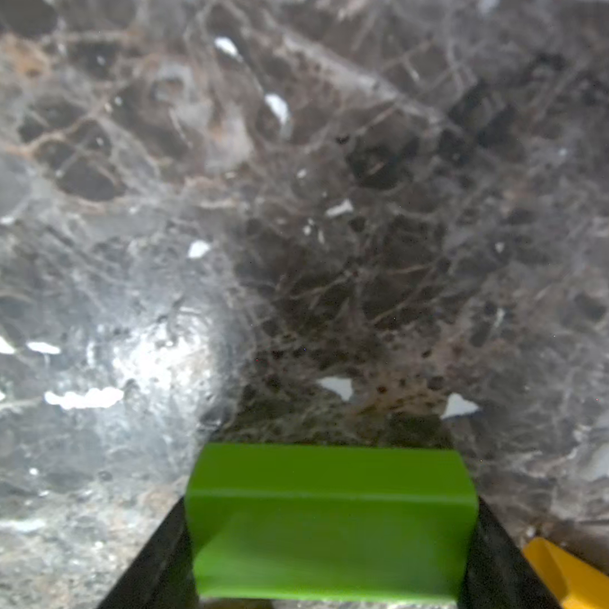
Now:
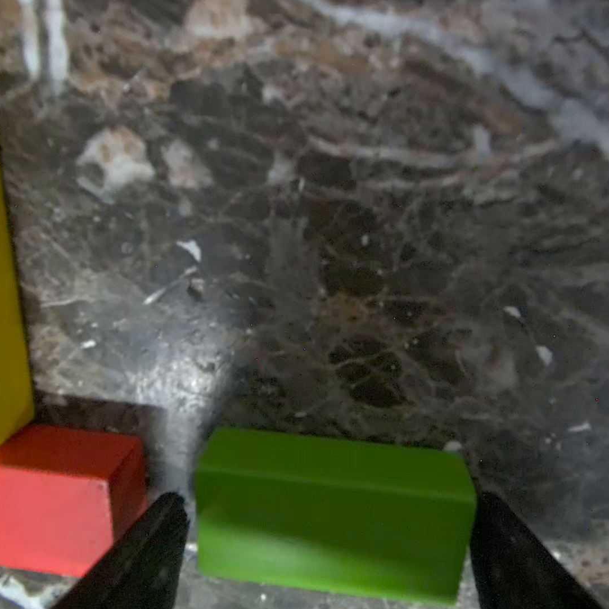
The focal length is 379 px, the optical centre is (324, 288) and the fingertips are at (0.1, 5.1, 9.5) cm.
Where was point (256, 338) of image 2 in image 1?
out of view
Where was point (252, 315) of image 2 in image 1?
out of view
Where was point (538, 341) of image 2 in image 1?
[266, 88]
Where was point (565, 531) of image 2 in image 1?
[352, 350]
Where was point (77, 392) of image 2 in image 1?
out of view
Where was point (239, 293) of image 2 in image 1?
out of view
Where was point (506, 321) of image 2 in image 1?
[222, 61]
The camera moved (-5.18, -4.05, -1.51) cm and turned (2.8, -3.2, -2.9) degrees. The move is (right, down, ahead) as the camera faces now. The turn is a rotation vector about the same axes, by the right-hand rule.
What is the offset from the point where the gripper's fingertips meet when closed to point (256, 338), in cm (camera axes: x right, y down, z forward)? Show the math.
Match in image 1: out of view, so can't triangulate
Depth by eye ≈ 8.9 cm
Right of the camera = (x - centre x) · depth / focal length = (256 - 324) · 8.9 / 379 = -1.6 cm
Down from the camera = (y - centre y) · depth / focal length = (338 - 288) · 8.9 / 379 = 1.2 cm
From the fingertips = (right, down, depth) - fingertips = (-1.6, 1.2, 8.9) - (0.1, 5.1, 9.5) = (-1.7, -3.9, -0.6) cm
Between the fingers? no
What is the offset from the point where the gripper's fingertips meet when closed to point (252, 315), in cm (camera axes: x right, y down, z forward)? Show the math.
Match in image 1: out of view, so can't triangulate
Depth by eye ≈ 8.7 cm
Right of the camera = (x - centre x) · depth / focal length = (252 - 324) · 8.7 / 379 = -1.7 cm
Down from the camera = (y - centre y) · depth / focal length = (315 - 288) · 8.7 / 379 = 0.6 cm
From the fingertips = (right, down, depth) - fingertips = (-1.7, 0.6, 8.7) - (0.1, 5.1, 9.5) = (-1.8, -4.5, -0.8) cm
Between the fingers? no
